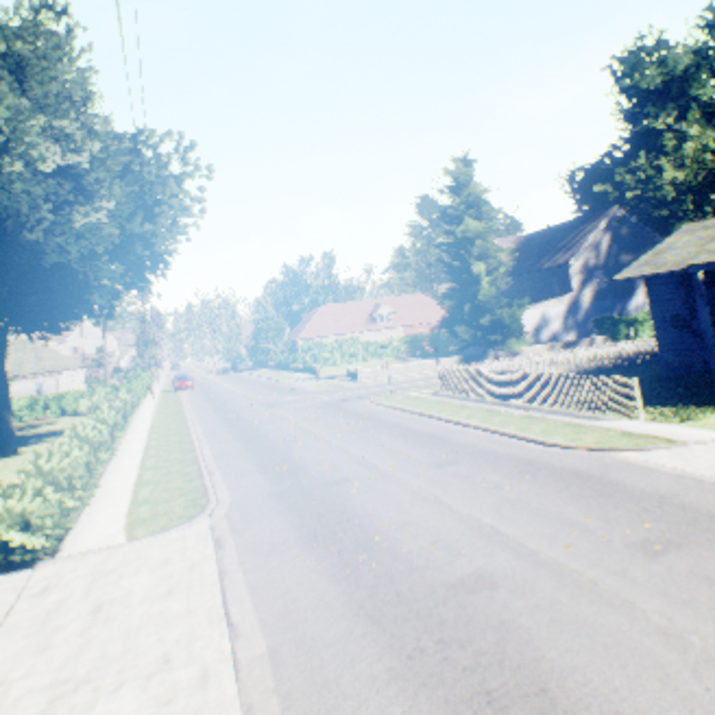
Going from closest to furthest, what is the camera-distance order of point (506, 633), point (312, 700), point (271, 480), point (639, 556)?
1. point (312, 700)
2. point (506, 633)
3. point (639, 556)
4. point (271, 480)

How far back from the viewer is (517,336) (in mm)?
53654

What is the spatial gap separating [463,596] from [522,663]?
6.57ft

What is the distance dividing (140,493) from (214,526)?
4.83m

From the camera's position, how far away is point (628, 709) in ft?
23.3

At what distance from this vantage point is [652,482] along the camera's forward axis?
48.1 feet

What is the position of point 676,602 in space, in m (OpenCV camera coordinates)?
(3.71, 2.76, 9.22)

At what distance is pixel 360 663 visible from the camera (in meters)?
8.45

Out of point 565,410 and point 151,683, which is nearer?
point 151,683

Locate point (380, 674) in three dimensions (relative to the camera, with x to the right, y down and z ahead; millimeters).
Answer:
(194, 3256, 8158)

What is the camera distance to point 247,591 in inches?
435

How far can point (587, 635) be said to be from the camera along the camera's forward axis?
8608 mm

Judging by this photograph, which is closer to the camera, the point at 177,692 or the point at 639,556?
the point at 177,692

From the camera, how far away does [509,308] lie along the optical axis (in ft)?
179

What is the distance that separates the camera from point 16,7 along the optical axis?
33160 mm

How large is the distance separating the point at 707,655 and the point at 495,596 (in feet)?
8.70

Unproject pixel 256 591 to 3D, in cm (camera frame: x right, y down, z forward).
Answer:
(-155, 336, 1102)

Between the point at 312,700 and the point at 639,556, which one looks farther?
the point at 639,556

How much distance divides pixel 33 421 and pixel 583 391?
41.8 metres

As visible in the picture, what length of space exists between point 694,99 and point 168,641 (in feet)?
237

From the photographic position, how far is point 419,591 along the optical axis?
1039 cm

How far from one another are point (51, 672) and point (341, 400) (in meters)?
30.3

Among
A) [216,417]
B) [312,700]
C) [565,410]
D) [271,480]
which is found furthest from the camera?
[216,417]
